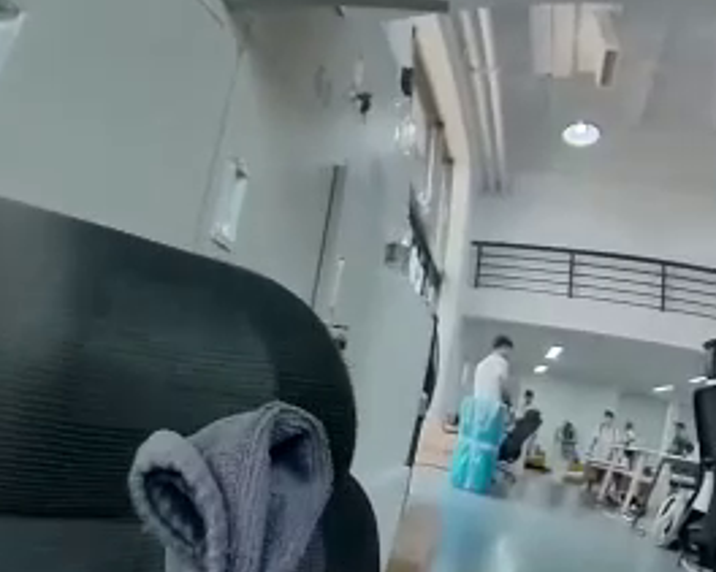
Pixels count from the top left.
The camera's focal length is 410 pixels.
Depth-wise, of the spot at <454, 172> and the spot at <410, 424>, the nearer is the spot at <410, 424>.
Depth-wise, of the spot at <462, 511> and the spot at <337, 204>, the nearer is the spot at <337, 204>.
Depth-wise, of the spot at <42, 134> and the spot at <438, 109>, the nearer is the spot at <42, 134>.
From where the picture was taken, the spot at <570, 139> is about 6.90 m away.
